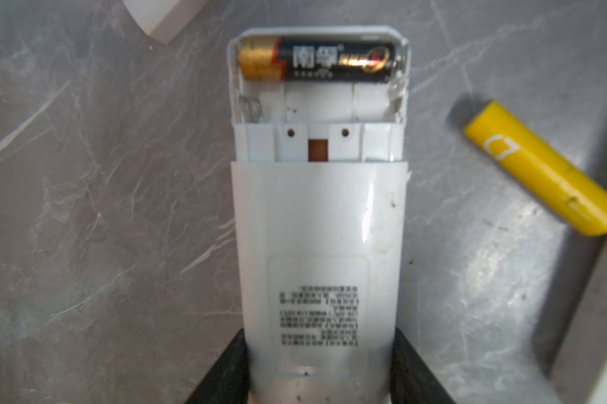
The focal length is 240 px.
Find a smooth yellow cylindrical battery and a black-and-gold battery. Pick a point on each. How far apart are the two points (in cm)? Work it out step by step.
Smooth yellow cylindrical battery: at (576, 197), depth ≈ 6.1 cm
Black-and-gold battery: at (277, 59), depth ≈ 6.6 cm
Offset across the image ≈ 8.5 cm
Depth offset = 6.6 − 6.1 = 0.5 cm
Straight-line distance = √(offset across the image² + depth offset²) = √(8.5² + 0.5²) = 8.5 cm
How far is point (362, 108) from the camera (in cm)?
7.1
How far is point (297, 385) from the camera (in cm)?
7.8
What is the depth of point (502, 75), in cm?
6.7
